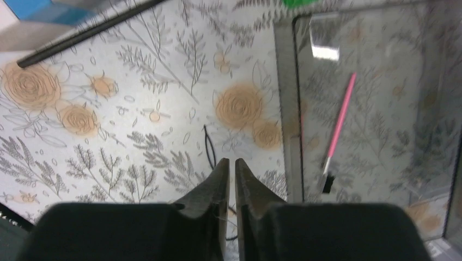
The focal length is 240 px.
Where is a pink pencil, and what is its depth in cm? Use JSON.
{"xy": [321, 183], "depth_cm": 26.6}
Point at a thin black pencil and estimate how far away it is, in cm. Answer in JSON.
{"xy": [43, 54], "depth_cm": 17.9}
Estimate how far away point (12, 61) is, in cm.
18.0
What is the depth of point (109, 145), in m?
0.215
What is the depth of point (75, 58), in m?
0.186
